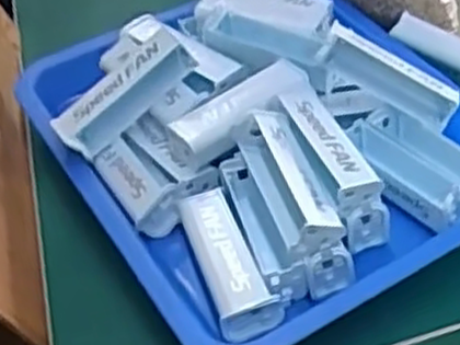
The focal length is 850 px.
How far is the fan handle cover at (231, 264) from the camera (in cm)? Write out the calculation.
Endpoints: (207, 191), (258, 336)
Physical size ≈ 9.4 cm
Size in the image = √((258 - 207)² + (336 - 191)²) = 154 px
Depth = focal length · physical size / size in the image = 850 · 9.4 / 154 = 51.9 cm
